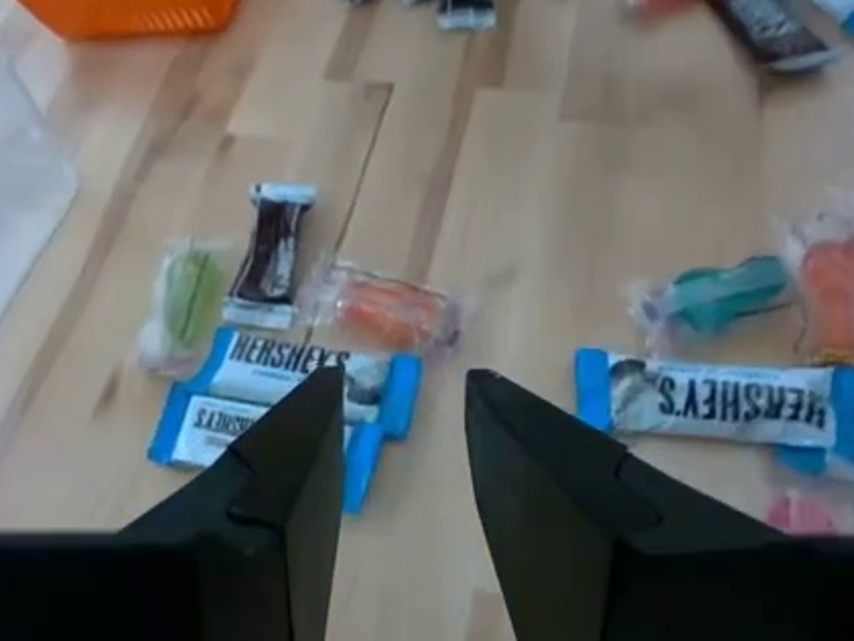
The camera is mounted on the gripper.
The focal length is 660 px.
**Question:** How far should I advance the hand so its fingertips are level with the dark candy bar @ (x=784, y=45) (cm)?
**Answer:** 22.7 centimeters.

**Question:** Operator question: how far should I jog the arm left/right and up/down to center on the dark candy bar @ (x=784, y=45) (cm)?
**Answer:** 19.3 centimeters to the right, then 5.5 centimeters up.

